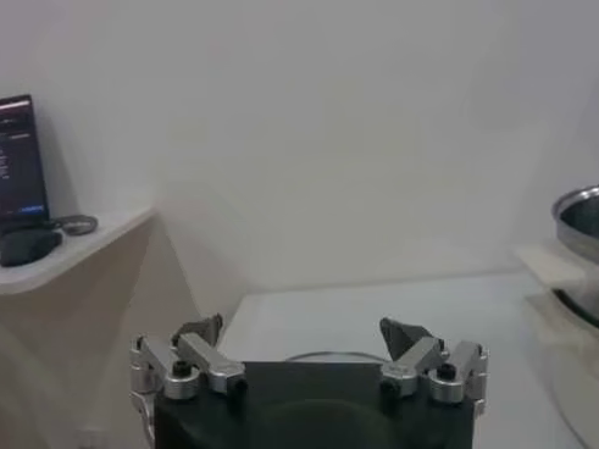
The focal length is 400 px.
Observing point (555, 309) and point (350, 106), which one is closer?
point (555, 309)

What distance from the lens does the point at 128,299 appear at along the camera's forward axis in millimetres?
901

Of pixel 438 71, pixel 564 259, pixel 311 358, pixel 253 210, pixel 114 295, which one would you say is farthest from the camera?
pixel 114 295

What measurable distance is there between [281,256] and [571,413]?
528 millimetres

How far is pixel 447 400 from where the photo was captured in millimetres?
142

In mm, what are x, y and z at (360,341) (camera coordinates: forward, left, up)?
(614, -92, -178)

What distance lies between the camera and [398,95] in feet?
2.315

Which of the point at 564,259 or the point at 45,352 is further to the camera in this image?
the point at 45,352

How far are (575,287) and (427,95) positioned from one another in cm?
46.8

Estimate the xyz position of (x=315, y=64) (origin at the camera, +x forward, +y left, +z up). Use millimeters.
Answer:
(709, -27, 283)

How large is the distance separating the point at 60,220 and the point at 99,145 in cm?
17.7

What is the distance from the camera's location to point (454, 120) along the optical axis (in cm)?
70.4

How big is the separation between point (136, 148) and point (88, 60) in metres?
0.187

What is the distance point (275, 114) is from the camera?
0.741m

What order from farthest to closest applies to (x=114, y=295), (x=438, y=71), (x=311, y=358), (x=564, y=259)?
(x=114, y=295)
(x=438, y=71)
(x=311, y=358)
(x=564, y=259)

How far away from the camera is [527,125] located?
0.691 meters

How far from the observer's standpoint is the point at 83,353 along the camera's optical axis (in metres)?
0.968

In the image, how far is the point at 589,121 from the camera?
676 millimetres

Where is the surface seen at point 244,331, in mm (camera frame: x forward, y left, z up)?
(690, 96, -184)

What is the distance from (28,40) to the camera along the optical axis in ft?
2.519

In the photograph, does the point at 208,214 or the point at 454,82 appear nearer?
the point at 454,82

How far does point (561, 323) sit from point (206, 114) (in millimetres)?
645

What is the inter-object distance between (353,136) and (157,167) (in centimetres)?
39.2
